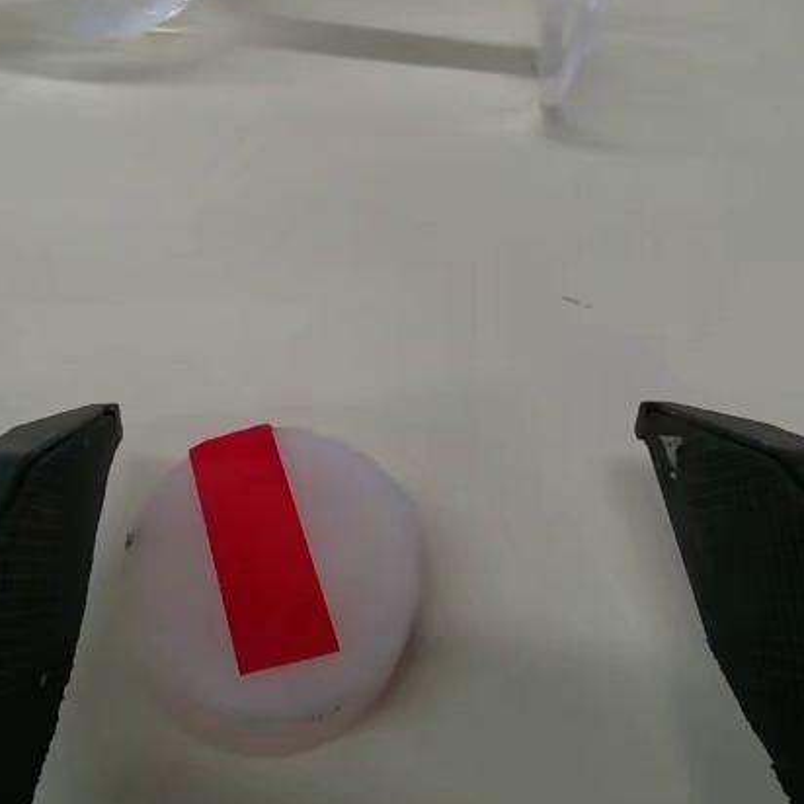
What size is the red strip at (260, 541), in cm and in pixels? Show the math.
True span ~ 2.9 cm
Edge pixels: (233, 434), (290, 661)
Span in the image = sqrt((290 - 233)**2 + (661 - 434)**2) = 234 px
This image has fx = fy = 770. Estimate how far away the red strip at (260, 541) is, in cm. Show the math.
Distance from the camera = focal length * true span / span in the image = 770 * 2.9 / 234 = 9.5 cm
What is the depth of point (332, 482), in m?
0.10
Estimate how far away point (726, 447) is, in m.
0.08
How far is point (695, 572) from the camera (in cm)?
8.7
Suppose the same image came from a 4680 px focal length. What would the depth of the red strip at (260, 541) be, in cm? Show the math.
Distance from the camera = focal length * true span / span in the image = 4680 * 2.9 / 234 = 58.0 cm
